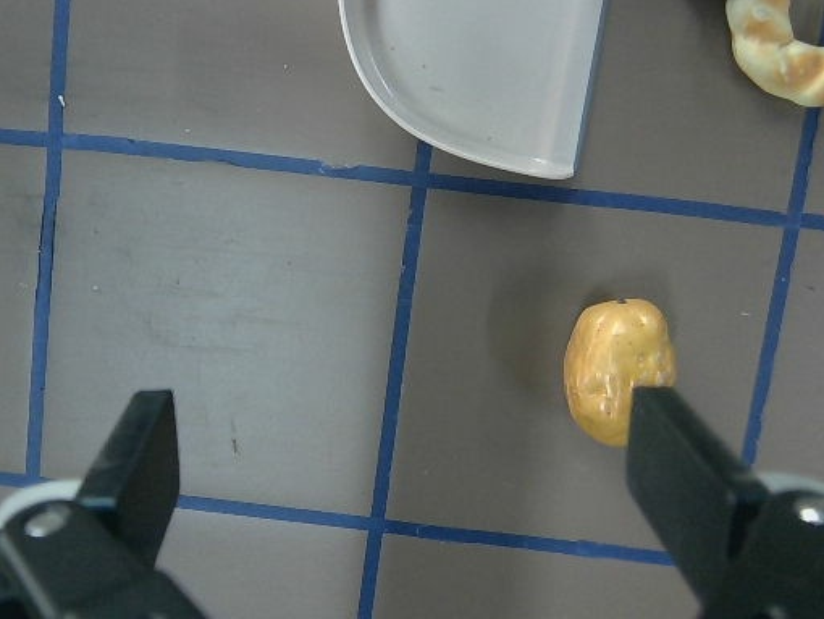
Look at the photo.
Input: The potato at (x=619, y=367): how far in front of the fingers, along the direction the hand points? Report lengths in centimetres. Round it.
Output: 27
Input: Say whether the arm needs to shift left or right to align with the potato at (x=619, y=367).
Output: right
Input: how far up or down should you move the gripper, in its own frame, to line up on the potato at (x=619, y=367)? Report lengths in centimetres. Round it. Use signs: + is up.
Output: -10
